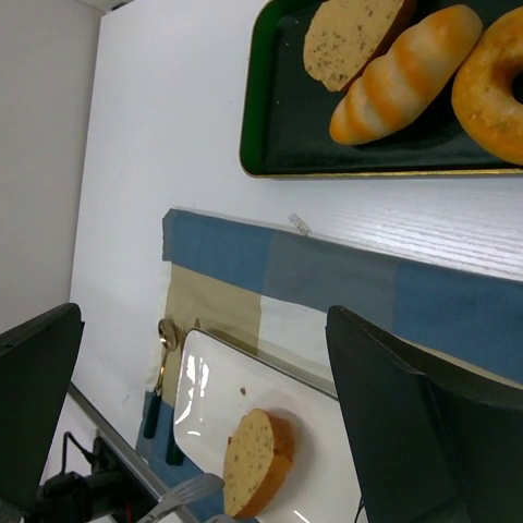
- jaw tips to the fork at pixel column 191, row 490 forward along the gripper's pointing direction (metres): 0.034
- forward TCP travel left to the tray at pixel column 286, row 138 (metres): 0.295
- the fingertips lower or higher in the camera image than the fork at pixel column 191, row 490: higher
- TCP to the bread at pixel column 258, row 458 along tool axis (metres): 0.033
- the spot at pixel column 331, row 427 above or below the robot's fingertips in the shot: below
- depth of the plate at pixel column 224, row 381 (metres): 0.482
